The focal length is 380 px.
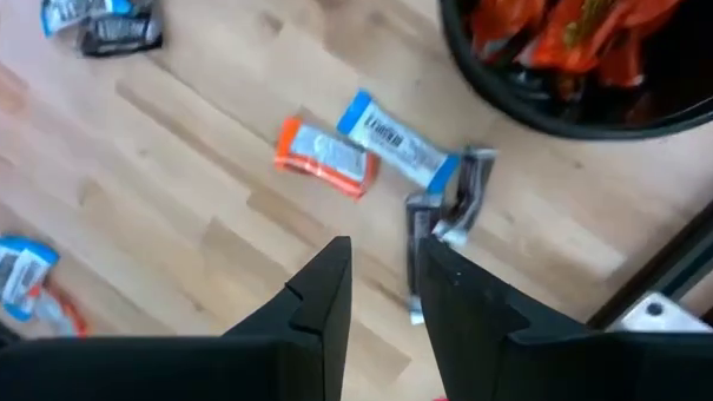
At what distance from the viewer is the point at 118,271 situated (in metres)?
0.384

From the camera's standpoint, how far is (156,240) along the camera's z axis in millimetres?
364

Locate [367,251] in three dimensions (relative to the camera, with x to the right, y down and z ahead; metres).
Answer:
(0.009, 0.042, 0.320)

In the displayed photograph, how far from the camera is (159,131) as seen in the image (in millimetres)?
336

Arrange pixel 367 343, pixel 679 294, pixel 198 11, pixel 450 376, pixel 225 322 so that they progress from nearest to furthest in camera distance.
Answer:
pixel 450 376 < pixel 679 294 < pixel 198 11 < pixel 367 343 < pixel 225 322

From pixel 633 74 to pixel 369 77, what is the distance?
0.542ft

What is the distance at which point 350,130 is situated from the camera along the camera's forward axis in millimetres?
286

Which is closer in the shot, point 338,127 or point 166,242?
point 338,127

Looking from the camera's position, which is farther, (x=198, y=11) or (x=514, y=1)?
(x=198, y=11)

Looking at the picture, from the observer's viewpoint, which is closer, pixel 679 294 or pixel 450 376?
pixel 450 376

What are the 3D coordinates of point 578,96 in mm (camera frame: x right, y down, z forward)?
(140, -66, 239)

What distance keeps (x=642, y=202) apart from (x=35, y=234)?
21.66 inches

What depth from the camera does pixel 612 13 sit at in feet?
0.679

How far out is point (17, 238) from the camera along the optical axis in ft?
1.293

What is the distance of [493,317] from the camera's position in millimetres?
64

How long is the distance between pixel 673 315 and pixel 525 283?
0.308ft

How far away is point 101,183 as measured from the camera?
0.363m

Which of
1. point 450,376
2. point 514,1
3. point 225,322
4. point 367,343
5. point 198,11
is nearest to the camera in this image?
point 450,376

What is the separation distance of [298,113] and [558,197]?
0.206 meters

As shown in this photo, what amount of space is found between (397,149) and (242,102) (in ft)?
0.443

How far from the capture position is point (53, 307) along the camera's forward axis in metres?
0.391

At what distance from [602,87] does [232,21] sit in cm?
26.5

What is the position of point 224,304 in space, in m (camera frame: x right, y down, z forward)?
(-0.125, 0.099, 0.365)
